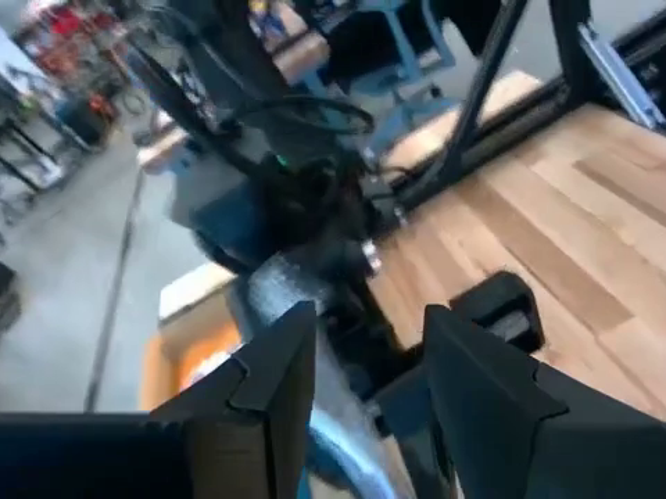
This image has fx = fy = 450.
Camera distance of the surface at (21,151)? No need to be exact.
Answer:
Close to 5.16 m.
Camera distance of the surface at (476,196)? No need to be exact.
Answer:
Close to 0.63 m.
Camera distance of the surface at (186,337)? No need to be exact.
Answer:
Close to 0.69 m.
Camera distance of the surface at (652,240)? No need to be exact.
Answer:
Close to 0.46 m.
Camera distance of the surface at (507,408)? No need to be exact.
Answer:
Close to 0.07 m.
